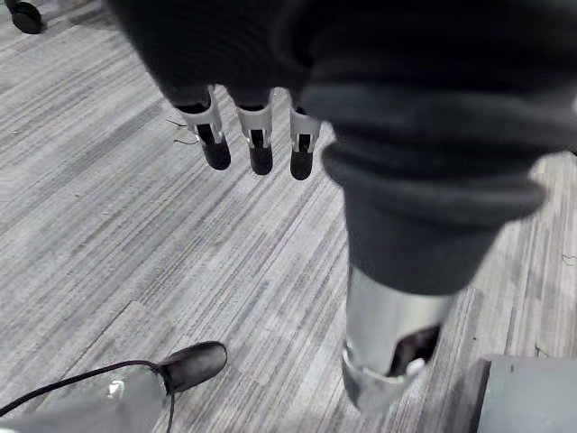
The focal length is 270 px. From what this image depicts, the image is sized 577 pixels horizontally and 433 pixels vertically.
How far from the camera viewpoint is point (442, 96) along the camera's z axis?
0.134 ft

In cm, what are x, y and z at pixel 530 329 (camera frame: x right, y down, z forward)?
(66.5, 29.3, 76.4)

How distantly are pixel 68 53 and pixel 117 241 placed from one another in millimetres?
511

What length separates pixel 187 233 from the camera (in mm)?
588

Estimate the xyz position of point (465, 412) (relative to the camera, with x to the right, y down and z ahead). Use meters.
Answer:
(0.386, 0.422, 0.614)

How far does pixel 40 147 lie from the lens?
0.571 m

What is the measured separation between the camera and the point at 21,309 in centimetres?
46.5

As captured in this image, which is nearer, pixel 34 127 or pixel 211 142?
pixel 211 142

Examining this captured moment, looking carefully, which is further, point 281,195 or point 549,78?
point 281,195

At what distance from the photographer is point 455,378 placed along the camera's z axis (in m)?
0.638

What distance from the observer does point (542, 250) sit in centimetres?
89.8

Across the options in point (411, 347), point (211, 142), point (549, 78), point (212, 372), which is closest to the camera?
point (549, 78)

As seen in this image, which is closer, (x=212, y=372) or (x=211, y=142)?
(x=211, y=142)

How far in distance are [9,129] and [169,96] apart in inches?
29.38

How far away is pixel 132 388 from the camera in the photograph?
342mm

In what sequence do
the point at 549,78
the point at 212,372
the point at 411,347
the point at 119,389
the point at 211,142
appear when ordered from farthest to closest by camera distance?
the point at 212,372 > the point at 119,389 > the point at 211,142 > the point at 411,347 > the point at 549,78

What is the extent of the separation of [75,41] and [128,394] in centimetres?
83.5

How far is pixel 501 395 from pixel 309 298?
484 mm

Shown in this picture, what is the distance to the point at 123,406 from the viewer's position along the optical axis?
30.5 cm

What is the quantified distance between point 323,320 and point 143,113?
653mm

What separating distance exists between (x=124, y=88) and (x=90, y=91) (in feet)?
0.240

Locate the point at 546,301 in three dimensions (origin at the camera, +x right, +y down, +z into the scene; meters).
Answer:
(0.766, 0.231, 0.823)

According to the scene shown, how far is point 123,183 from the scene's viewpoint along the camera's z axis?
1.944 ft
